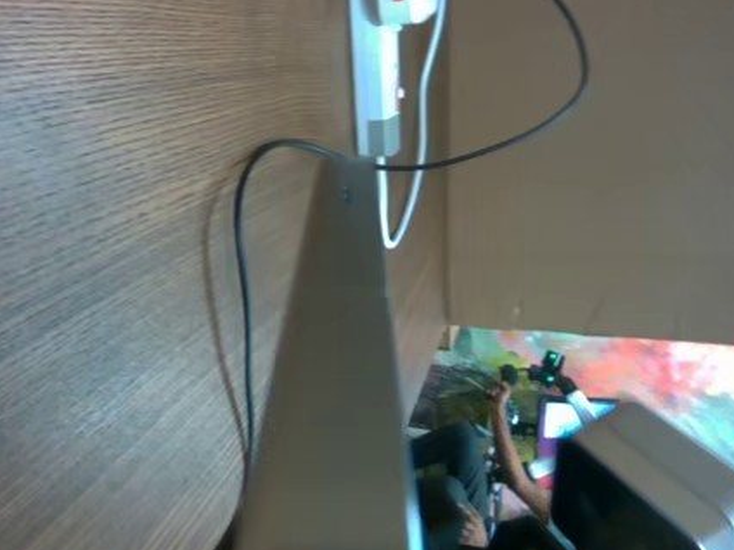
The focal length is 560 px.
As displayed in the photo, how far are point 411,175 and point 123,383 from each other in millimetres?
465

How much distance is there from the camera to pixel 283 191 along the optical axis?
0.333 metres

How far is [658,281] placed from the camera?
32.77 inches

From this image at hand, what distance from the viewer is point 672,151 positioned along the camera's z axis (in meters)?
0.755

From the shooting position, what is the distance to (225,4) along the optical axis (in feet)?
0.863

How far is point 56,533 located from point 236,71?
0.216 m

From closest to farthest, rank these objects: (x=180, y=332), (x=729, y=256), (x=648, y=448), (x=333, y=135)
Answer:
(x=648, y=448) < (x=180, y=332) < (x=333, y=135) < (x=729, y=256)

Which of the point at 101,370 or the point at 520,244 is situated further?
the point at 520,244

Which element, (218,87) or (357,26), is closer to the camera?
(218,87)

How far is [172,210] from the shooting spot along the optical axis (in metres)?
0.235

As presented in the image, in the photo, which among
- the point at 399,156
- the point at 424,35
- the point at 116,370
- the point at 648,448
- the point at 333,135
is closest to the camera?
the point at 648,448

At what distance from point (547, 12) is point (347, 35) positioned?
1.431 feet

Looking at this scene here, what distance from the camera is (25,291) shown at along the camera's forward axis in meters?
0.169

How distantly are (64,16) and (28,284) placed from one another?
0.289 ft

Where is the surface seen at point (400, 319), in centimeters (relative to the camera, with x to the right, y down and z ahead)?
(3.7, 5.1, 64.7)

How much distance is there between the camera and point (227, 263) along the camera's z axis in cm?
28.1

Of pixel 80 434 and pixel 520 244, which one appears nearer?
pixel 80 434

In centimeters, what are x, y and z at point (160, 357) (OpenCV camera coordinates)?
(-8.8, 3.5, 23.4)

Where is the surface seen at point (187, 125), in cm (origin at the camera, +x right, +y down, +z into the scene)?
(-7.9, -6.6, 24.2)

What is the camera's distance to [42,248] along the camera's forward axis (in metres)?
0.173

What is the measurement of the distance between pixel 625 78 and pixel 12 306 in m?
0.769

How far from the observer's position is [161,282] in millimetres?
232

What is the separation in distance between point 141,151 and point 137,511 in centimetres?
14.7
